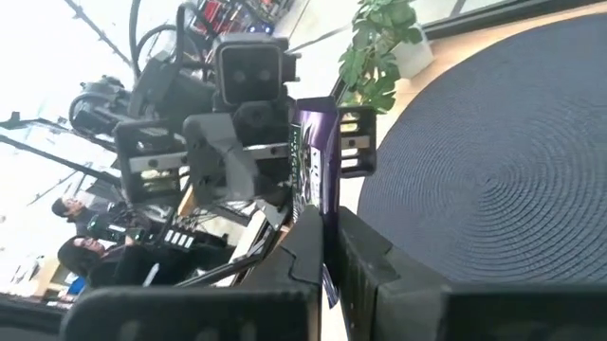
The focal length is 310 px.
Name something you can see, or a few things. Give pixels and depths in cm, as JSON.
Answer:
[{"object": "sachet", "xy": [308, 170], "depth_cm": 11.3}]

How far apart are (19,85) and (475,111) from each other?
4204 millimetres

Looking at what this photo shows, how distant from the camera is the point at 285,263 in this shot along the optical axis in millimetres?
65

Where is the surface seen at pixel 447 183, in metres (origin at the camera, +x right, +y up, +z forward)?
(0.171, -0.015, 0.361)

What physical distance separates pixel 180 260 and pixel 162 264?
102mm

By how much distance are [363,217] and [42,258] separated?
4.094 metres

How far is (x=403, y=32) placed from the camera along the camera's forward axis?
43.2 centimetres

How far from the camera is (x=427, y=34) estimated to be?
1.652 feet

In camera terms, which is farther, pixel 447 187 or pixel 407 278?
pixel 447 187

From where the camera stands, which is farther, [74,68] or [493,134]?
[74,68]

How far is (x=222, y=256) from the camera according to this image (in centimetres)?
195.7

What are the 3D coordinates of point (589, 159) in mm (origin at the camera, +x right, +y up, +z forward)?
(240, 9, 255)

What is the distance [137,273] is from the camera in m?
1.731

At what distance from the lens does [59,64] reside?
127.91 inches

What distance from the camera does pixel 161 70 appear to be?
0.263 metres

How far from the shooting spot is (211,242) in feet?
6.430

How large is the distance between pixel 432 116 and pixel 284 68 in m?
0.276

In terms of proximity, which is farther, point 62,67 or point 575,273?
point 62,67
